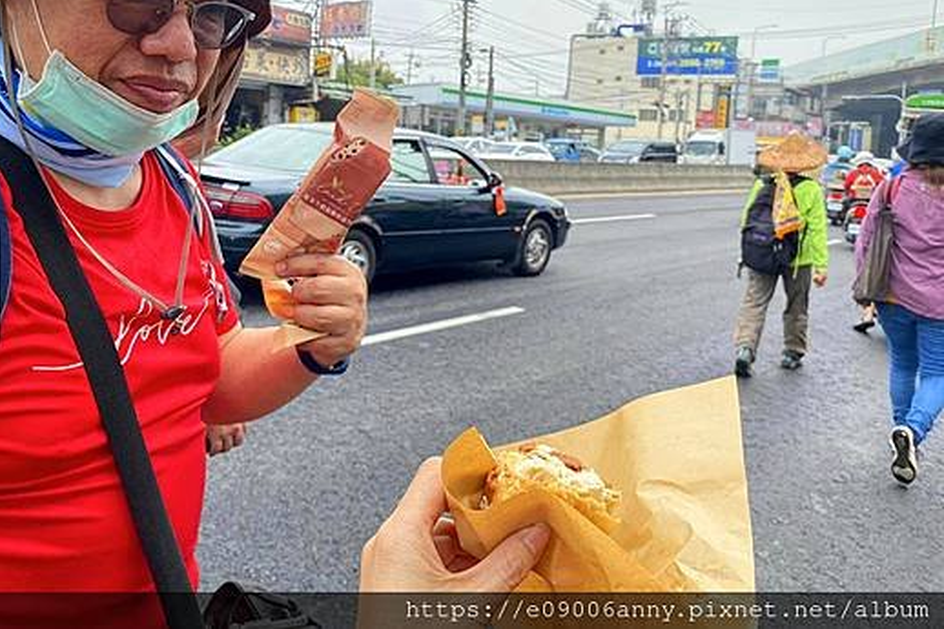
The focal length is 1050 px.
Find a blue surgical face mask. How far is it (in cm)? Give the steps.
Location: (95, 106)
Endpoints: (22, 62), (163, 143)
Span in pixels = sqrt((163 - 22)^2 + (143 - 62)^2) = 163 px
Real span: about 11.2 cm
Distance = focal length * real span / span in pixels = 1050 * 11.2 / 163 = 72.1 cm
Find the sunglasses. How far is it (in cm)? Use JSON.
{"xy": [161, 8], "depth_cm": 74.4}
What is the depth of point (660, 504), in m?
0.719
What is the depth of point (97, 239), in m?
0.735
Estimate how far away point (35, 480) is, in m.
0.666
